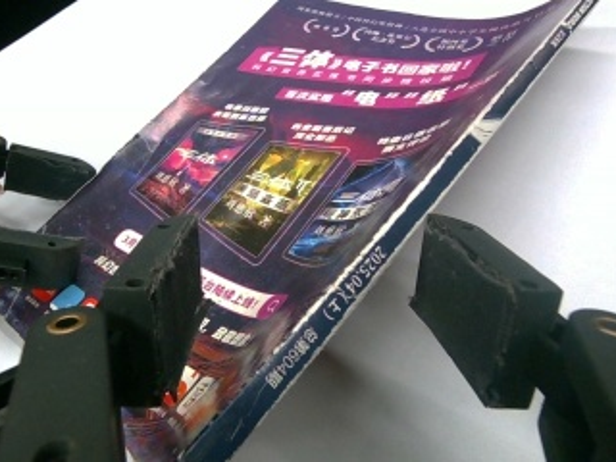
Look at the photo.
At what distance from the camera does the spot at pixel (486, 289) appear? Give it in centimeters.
approx. 8.0 centimeters
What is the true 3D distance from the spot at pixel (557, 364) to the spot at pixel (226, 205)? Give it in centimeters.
approx. 13.8 centimeters
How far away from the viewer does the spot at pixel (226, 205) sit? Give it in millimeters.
approx. 181 millimeters
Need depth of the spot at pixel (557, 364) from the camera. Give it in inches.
approx. 2.8 inches
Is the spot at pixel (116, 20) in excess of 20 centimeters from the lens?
yep
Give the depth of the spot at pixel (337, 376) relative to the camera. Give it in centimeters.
approx. 12.7 centimeters
